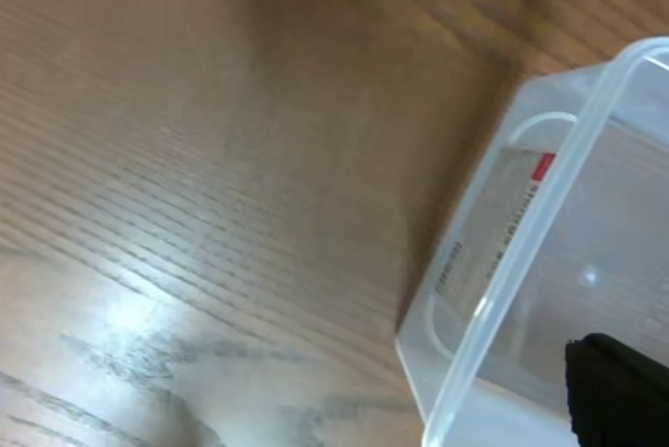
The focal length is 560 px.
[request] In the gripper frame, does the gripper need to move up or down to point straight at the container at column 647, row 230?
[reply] You'd move down.
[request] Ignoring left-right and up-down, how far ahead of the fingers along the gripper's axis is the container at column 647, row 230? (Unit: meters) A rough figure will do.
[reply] Looks like 0.19 meters.
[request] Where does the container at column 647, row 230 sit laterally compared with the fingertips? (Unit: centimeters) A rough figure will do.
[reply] I'd say 19 centimeters to the right.
